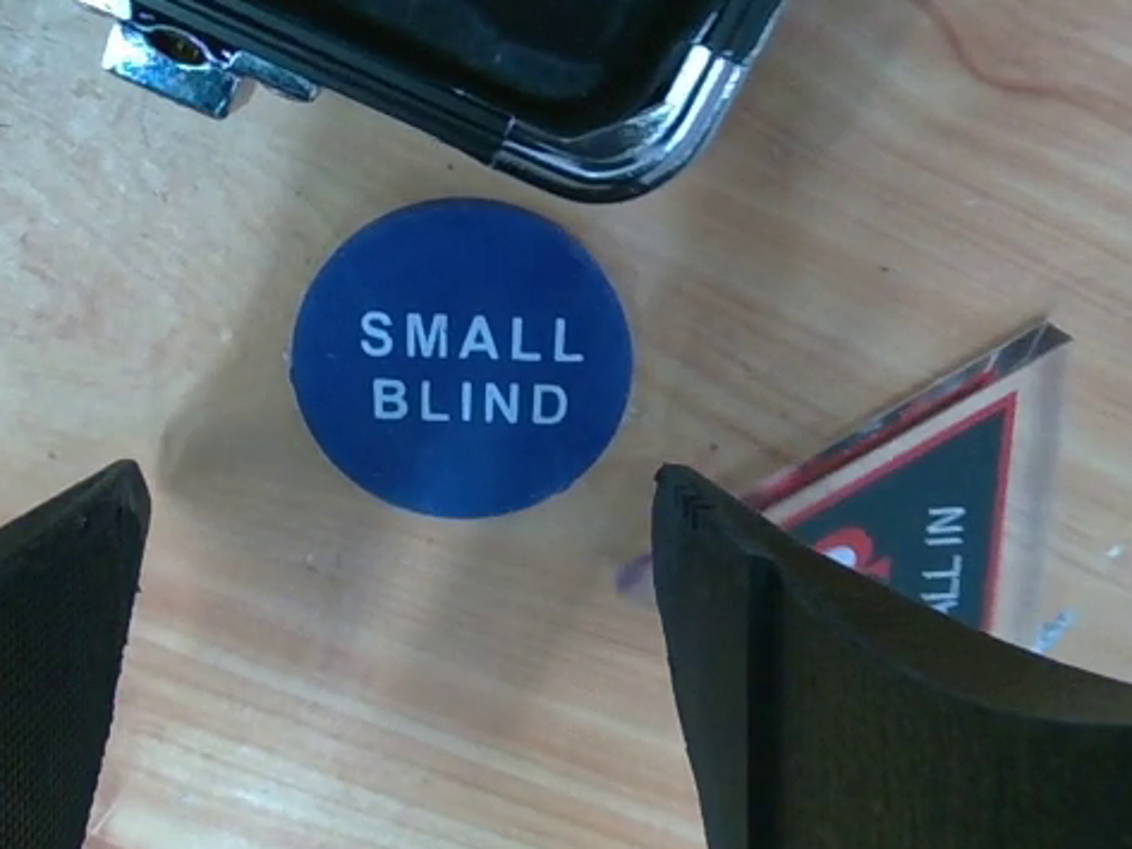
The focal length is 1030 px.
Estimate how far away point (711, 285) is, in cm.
14.2
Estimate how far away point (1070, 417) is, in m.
0.147
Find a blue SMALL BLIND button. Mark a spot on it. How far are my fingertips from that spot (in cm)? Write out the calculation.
Where the fingertips would meet: at (401, 493), depth ~ 14.9 cm
Blue SMALL BLIND button: at (463, 357), depth ~ 14.4 cm
Forward = object depth - fingertip depth = 14.4 - 14.9 = -0.5 cm
Right of the fingertips ~ 0.9 cm
Down from the fingertips ~ -2.0 cm
Total distance = sqrt(forward**2 + right**2 + down**2) = sqrt((-0.5)**2 + 0.9**2 + (-2.0)**2) = 2.2 cm
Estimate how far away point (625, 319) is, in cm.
14.1
